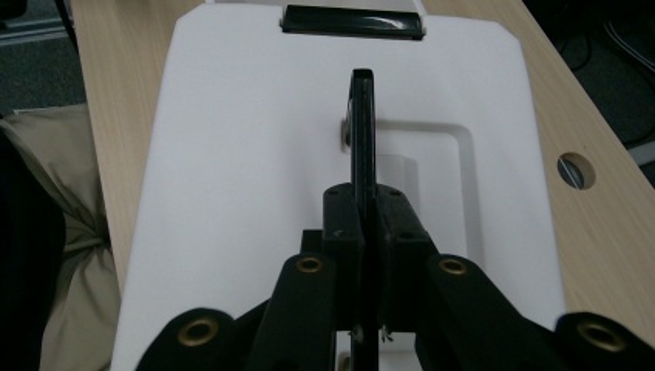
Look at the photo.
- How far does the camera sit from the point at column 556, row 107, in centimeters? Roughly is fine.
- Maybe 44 cm.
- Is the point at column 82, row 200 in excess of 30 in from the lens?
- No.
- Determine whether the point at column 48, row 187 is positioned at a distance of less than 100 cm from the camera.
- Yes.
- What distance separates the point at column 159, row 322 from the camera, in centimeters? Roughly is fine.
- 11 cm, roughly.
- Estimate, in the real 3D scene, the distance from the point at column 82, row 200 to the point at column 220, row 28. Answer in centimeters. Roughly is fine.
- They're about 39 cm apart.
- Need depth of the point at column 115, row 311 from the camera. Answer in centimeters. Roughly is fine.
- Its depth is about 37 cm.
